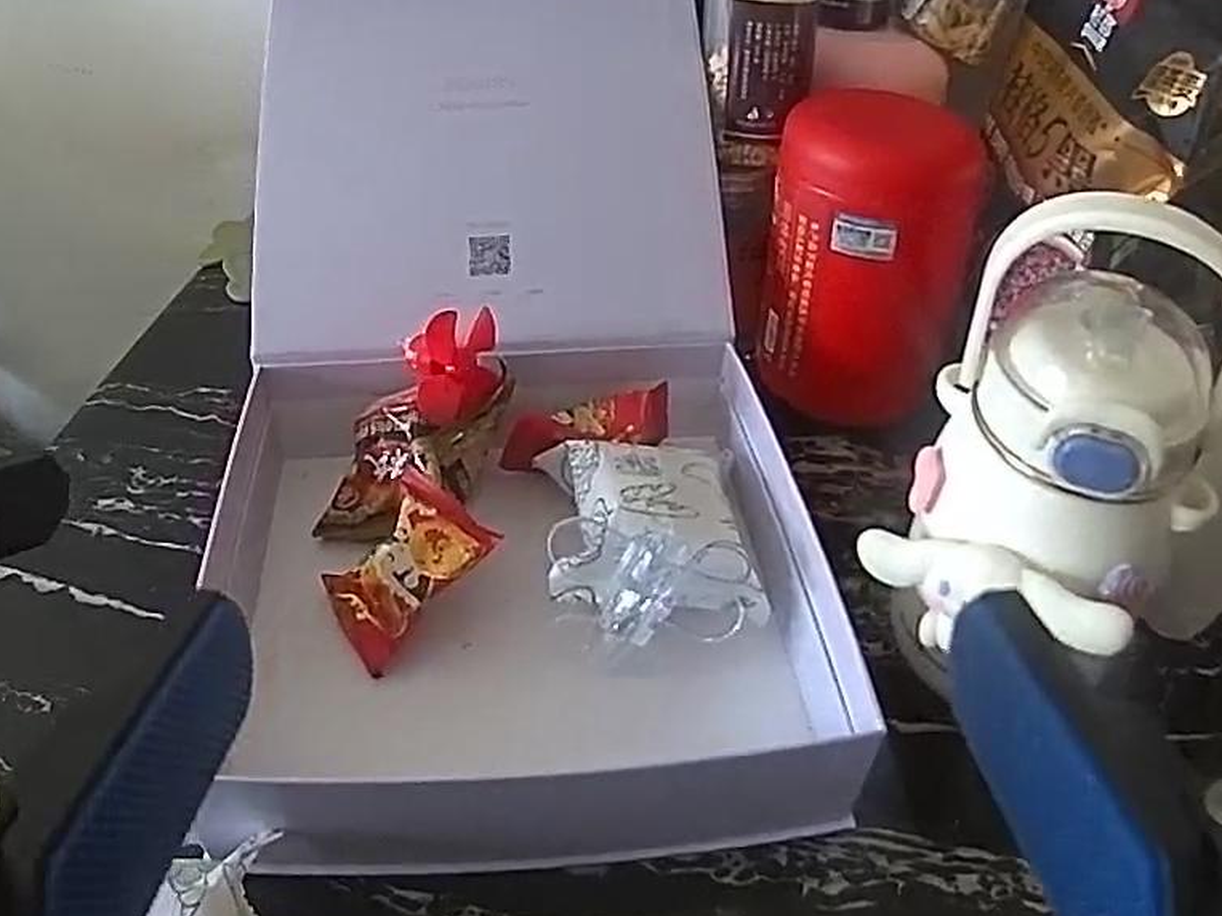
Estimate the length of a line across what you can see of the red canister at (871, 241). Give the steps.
True size ≈ 16.8 cm
Edge pixels: (845, 425), (893, 93)
Size in pixels = sqrt((893 - 845)^2 + (425 - 93)^2) = 335 px
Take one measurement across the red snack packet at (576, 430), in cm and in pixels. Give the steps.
True size ≈ 7.5 cm
Edge pixels: (503, 447), (667, 411)
Size in pixels = sqrt((667 - 503)^2 + (447 - 411)^2) = 168 px
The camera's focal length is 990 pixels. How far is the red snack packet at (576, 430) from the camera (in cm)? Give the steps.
Depth = focal length * true size / size in pixels = 990 * 7.5 / 168 = 44.2 cm
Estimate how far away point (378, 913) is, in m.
0.275
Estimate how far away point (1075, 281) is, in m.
0.297
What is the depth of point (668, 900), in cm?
28.4
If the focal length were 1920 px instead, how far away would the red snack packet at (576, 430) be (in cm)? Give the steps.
Depth = focal length * true size / size in pixels = 1920 * 7.5 / 168 = 85.7 cm
